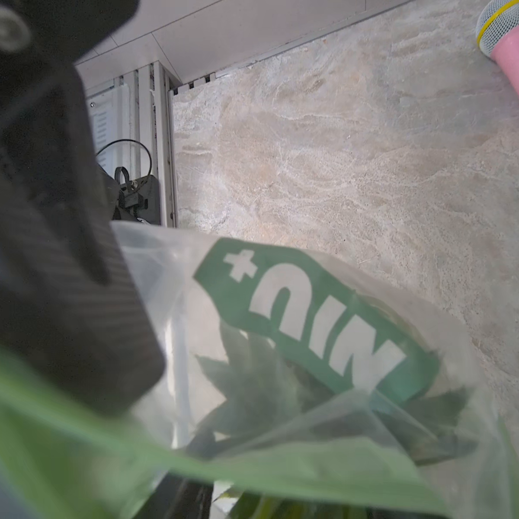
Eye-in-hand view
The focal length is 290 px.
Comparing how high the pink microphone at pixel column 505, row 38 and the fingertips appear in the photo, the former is higher.
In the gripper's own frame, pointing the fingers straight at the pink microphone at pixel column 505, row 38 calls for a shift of 23.6 cm to the right and 16.2 cm up.
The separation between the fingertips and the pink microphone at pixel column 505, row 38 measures 43.9 cm.
